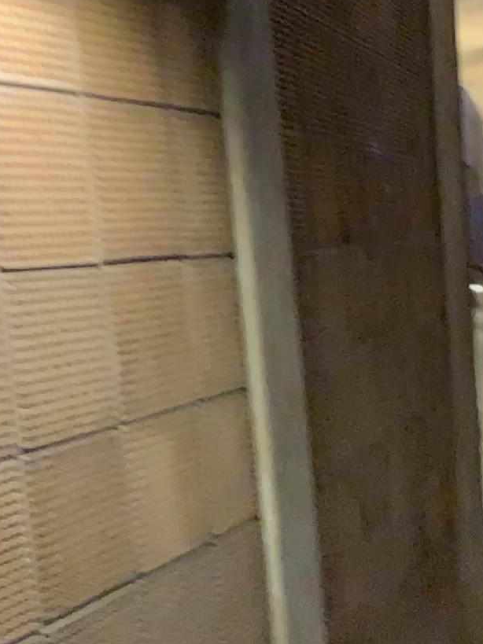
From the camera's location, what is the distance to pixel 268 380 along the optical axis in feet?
8.32

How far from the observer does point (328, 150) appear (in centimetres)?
313

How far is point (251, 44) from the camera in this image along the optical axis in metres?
2.51

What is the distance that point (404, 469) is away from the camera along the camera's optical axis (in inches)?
147

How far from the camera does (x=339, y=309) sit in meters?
3.15

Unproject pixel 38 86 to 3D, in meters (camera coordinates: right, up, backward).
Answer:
(-0.29, 0.34, -1.88)

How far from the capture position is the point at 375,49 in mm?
3580

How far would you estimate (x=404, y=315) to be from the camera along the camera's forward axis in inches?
148

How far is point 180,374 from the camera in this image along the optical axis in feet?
7.30

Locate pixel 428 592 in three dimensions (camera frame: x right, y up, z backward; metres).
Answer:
(0.62, -0.90, -4.08)

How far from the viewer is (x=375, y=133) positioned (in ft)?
11.6

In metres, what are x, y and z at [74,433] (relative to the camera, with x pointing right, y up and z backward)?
(-0.25, -0.17, -1.91)
